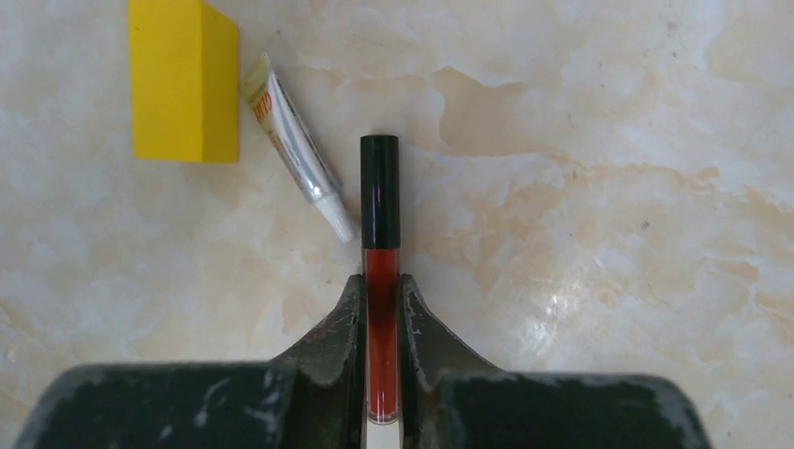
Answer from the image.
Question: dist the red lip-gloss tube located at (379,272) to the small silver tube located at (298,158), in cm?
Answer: roughly 4.8 cm

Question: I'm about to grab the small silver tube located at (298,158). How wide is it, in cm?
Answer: 1.2 cm wide.

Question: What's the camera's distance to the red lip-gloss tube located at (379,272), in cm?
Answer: 13.6 cm or so.

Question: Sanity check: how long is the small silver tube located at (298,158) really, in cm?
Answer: It comes to about 7.0 cm.

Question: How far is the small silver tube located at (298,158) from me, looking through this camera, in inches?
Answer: That's 5.4 in.

